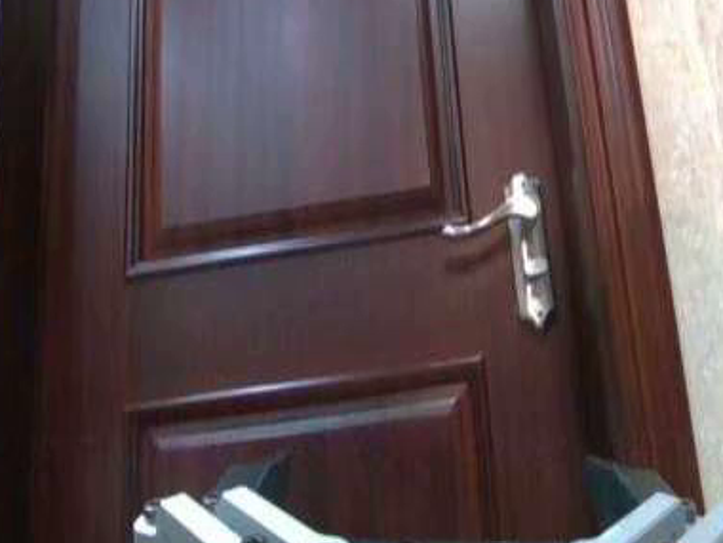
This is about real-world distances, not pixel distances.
The spot at pixel (x=626, y=16) and the spot at pixel (x=697, y=336) are 10.6 in apart.
A straight line from the spot at pixel (x=345, y=269) to the spot at pixel (x=442, y=456) would be 8.1 in long.
The range from the camera to the spot at pixel (x=626, y=16) is 25.8 in.
The spot at pixel (x=31, y=507) lies at roughly 30.2 in from the camera.
The camera is separated from the spot at pixel (x=468, y=210) by 29.7 in.
The distance between the camera and the spot at pixel (x=345, y=269) comes out to 30.2 in.
Of the two, the spot at pixel (x=442, y=456) and the spot at pixel (x=697, y=336), the one nearest the camera is the spot at pixel (x=697, y=336).
